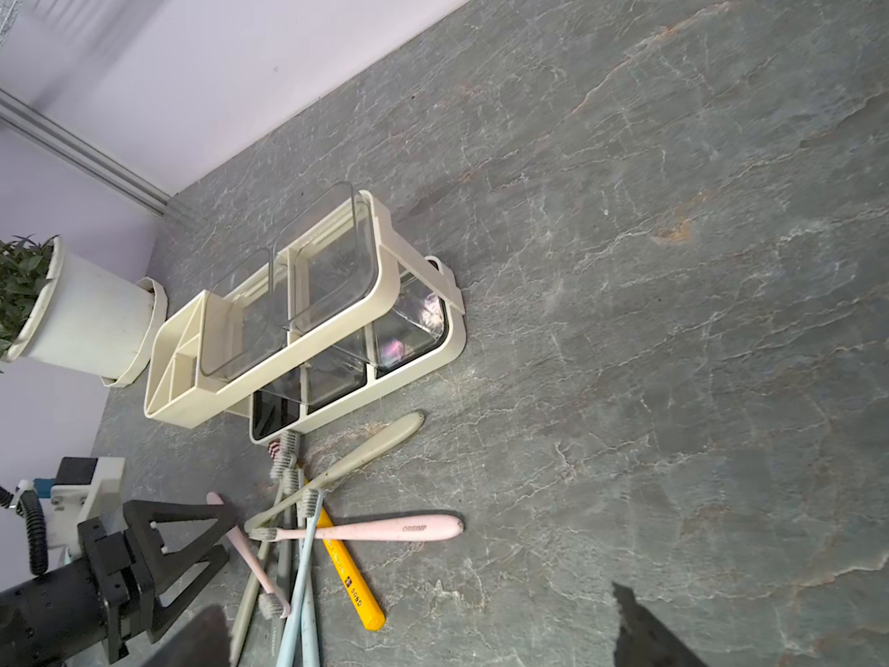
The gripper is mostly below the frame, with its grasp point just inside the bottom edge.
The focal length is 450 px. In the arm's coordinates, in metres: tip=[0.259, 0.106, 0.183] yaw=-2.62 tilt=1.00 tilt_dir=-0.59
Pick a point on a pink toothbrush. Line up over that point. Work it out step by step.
Pink toothbrush: pixel (250, 562)
Going straight down, the gripper lands at: (617, 605)
Gap right in the picture ≈ -0.284 m
Gap up in the picture ≈ 0.022 m
Picture right, in the arm's axes = (cos(yaw), sin(yaw)) = (cos(-2.62), sin(-2.62)) = (-0.867, -0.498)
Picture up, in the arm's axes = (-sin(yaw), cos(yaw)) = (0.498, -0.867)
Move = gap right · picture right + gap up · picture up = -0.284 · (-0.867, -0.498) + 0.022 · (0.498, -0.867) = (0.257, 0.122) m
New position = tip + move = (0.259, 0.106) + (0.257, 0.122) = (0.516, 0.228) m
Distance to move = √(0.257² + 0.122²) = 0.284 m
Lined up already (within 0.02 m)? 0.284 ≥ 0.02, so no
